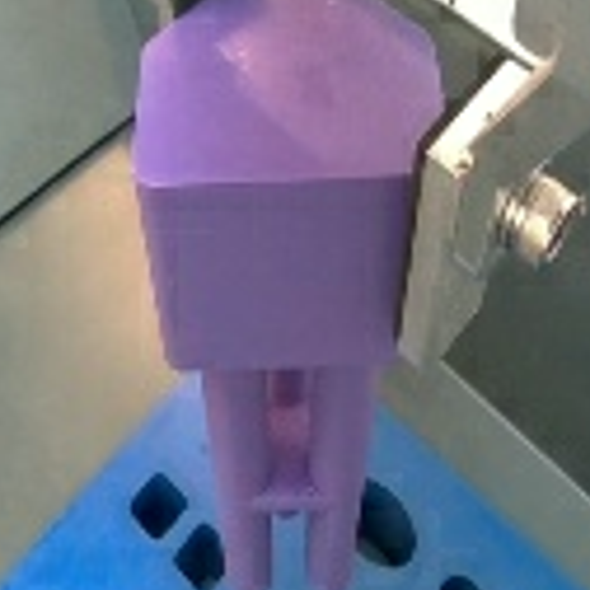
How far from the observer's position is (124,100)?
588 mm

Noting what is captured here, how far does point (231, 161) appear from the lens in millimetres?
121

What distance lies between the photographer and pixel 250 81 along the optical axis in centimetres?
13.1

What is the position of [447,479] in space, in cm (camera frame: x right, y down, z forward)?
(7.9, 7.2, 37.6)

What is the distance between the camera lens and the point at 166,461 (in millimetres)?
373

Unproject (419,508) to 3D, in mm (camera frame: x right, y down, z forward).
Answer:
(63, 81, 367)

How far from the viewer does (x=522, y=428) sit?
44.8 centimetres

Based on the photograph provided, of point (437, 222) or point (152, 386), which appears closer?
point (437, 222)

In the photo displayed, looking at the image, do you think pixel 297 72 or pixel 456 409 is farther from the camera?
pixel 456 409

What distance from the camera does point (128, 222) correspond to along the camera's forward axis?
523 millimetres

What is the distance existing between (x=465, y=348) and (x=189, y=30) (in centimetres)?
34.6

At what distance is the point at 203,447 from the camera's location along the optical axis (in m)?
0.379

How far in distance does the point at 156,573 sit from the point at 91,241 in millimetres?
226

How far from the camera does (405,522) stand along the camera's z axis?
0.371 metres

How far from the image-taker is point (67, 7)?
0.519m

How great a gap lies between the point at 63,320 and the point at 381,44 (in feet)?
1.259

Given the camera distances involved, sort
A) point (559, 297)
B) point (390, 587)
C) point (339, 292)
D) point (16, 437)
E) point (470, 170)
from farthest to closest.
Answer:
point (16, 437) → point (559, 297) → point (390, 587) → point (339, 292) → point (470, 170)

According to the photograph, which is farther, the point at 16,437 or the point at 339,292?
the point at 16,437

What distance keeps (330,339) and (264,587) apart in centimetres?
9.8

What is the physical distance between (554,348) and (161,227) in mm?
331

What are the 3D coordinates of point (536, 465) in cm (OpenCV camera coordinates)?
(14.5, 7.8, 43.9)

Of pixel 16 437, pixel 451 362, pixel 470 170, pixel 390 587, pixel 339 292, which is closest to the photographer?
pixel 470 170

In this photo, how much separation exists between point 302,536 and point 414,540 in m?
0.057
